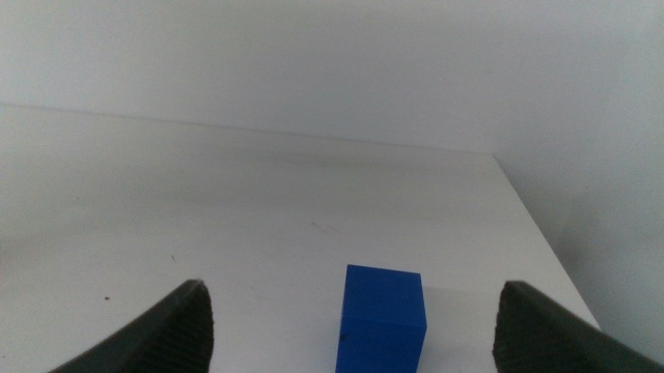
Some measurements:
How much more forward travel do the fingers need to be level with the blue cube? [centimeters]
~12.4cm
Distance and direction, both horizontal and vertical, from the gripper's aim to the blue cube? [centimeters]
right 2.4cm, down 8.9cm
